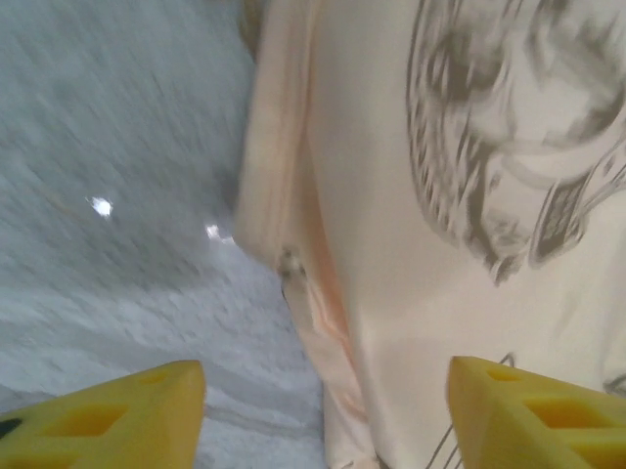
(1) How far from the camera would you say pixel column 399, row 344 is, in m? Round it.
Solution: 0.13 metres
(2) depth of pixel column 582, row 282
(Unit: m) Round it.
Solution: 0.14 metres
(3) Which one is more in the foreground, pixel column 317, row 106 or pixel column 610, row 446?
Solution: pixel column 610, row 446
